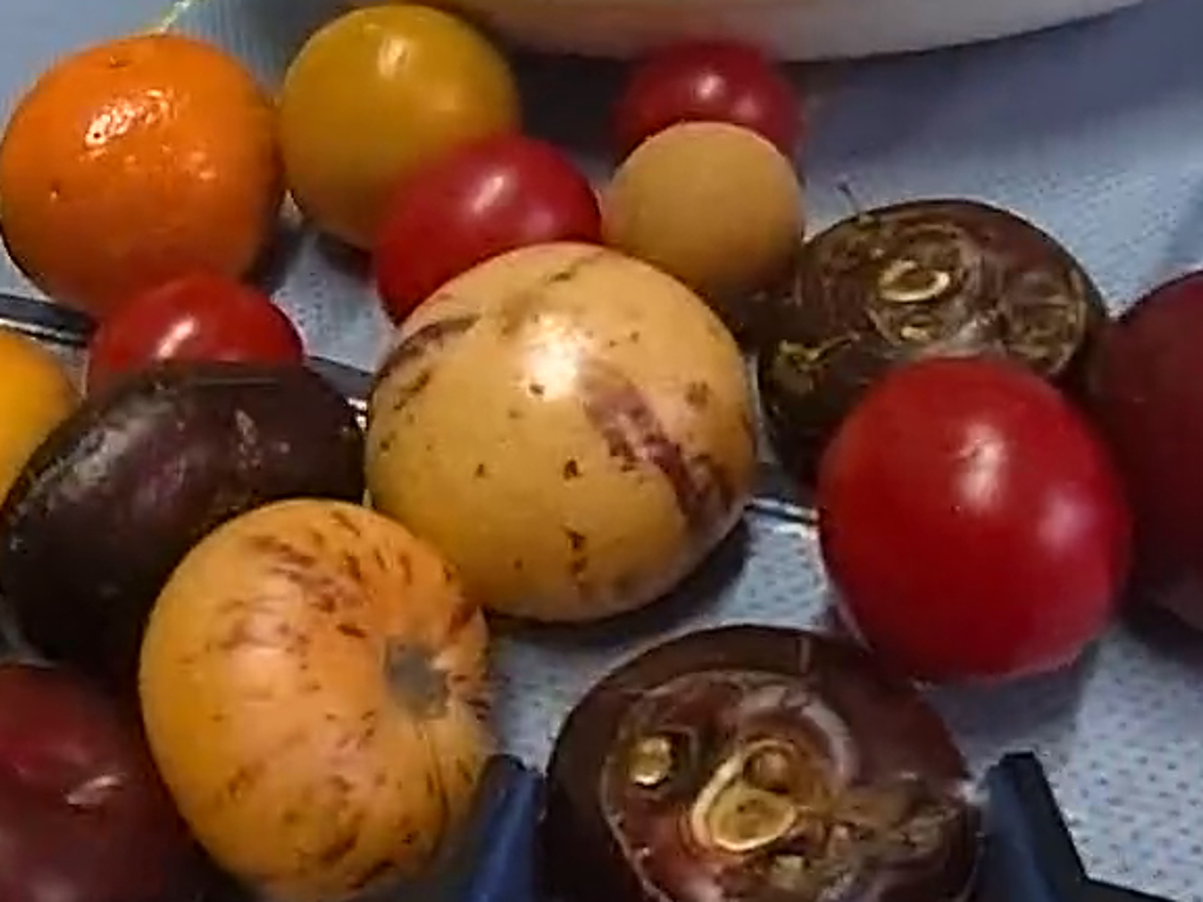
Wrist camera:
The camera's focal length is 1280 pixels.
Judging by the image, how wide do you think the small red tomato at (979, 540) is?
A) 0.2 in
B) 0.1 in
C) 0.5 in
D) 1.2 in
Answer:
D)
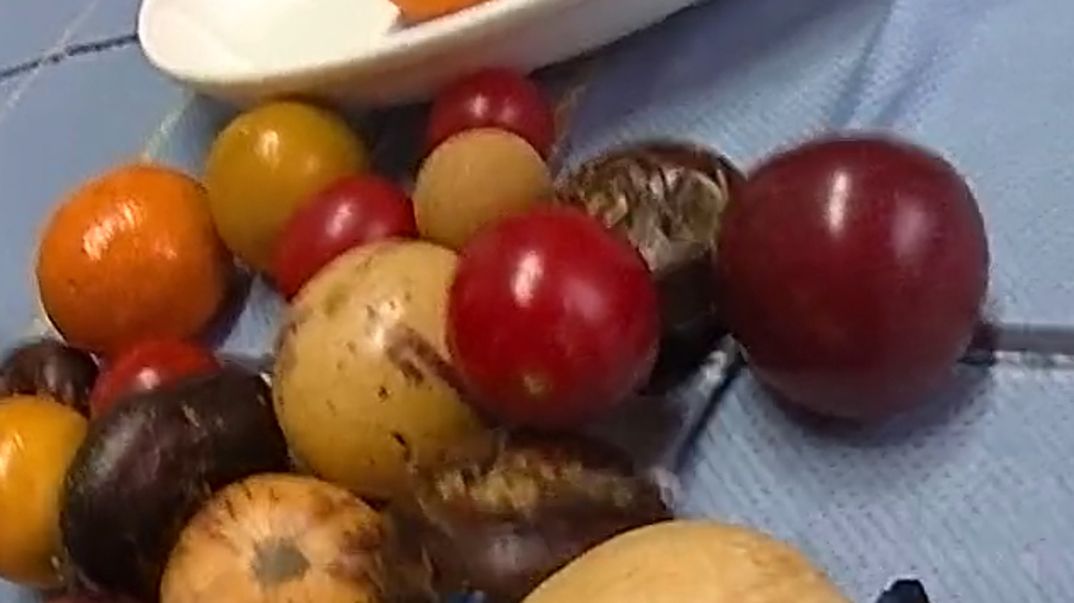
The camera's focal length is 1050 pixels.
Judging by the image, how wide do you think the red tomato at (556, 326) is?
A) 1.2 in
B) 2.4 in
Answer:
A)
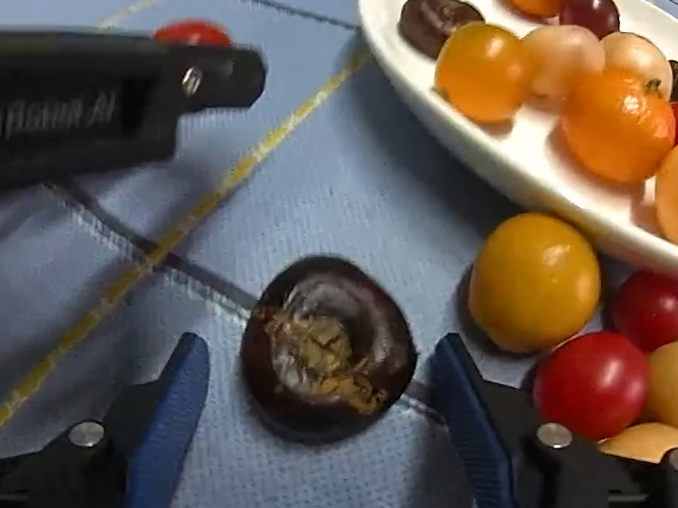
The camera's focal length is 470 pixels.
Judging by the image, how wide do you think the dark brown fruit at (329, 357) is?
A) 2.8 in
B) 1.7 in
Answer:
B)
